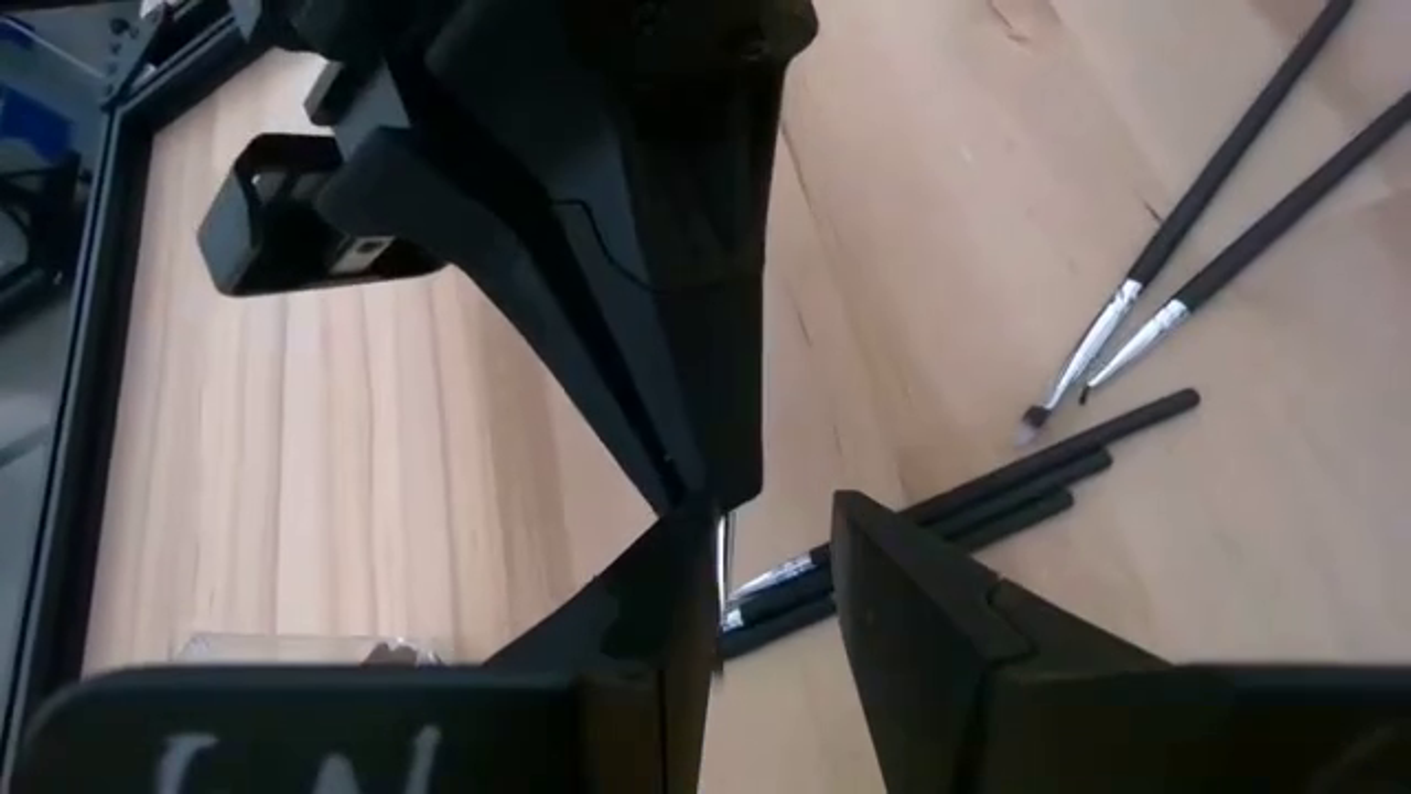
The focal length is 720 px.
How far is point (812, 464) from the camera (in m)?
0.212
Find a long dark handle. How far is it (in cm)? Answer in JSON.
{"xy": [1271, 98], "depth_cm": 18.6}
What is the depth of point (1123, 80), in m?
0.206
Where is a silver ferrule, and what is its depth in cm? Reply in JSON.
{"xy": [1162, 323], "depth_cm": 18.3}
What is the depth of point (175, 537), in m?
0.334
